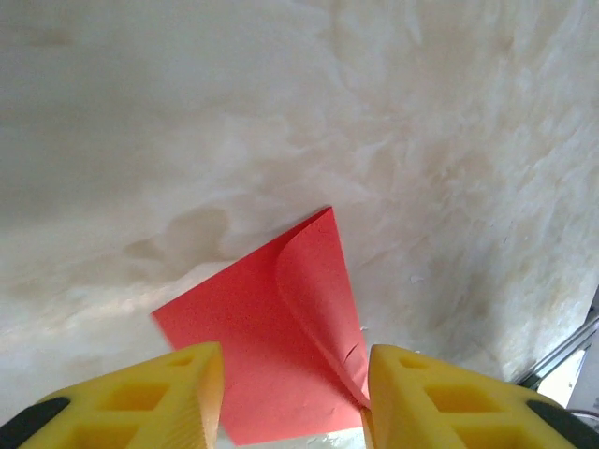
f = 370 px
| distance between the spot at (x=553, y=188) and the spot at (x=564, y=210) (cm) | 5 |
| farthest of the spot at (x=92, y=333) and the spot at (x=564, y=210) | spot at (x=564, y=210) |
| depth at the spot at (x=572, y=291) (cm) | 46 |
| depth to the spot at (x=77, y=312) (cm) | 13 |
